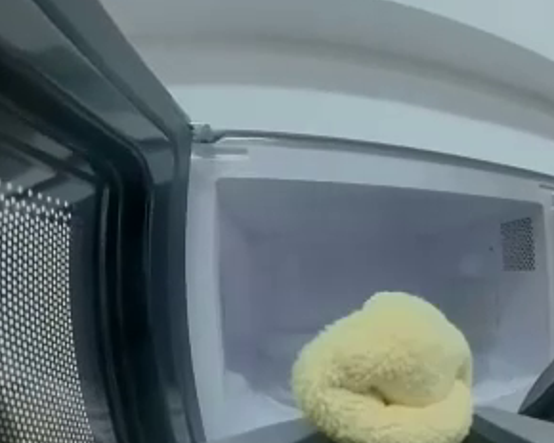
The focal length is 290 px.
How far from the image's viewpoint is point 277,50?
725 millimetres

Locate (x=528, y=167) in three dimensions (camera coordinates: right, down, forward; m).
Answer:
(0.696, -0.195, 0.622)

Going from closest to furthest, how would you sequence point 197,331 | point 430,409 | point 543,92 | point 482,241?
point 430,409 < point 197,331 < point 482,241 < point 543,92

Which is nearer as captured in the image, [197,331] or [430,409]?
[430,409]

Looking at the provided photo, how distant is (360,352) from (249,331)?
360mm

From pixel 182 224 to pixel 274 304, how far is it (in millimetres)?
295

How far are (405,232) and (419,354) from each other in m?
0.407

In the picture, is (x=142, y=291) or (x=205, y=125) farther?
(x=205, y=125)

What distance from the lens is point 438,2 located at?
0.547 meters

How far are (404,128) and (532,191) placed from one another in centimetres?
51.3

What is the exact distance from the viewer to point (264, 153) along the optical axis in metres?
0.198

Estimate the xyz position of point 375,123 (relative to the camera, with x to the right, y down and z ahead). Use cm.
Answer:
(22.0, -24.5, 66.9)

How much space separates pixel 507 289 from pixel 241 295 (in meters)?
0.342

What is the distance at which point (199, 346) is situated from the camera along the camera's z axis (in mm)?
175

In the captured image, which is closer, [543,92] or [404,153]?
[404,153]

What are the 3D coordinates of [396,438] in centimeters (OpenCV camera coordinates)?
(3.0, 6.5, 6.6)

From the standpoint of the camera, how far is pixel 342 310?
44.3cm

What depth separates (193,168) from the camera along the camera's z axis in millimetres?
195

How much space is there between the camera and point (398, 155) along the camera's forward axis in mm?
198

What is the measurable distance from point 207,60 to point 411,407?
829 mm

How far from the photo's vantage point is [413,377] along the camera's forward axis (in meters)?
0.070

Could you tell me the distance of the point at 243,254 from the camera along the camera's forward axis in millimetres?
418

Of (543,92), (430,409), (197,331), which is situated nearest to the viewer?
(430,409)
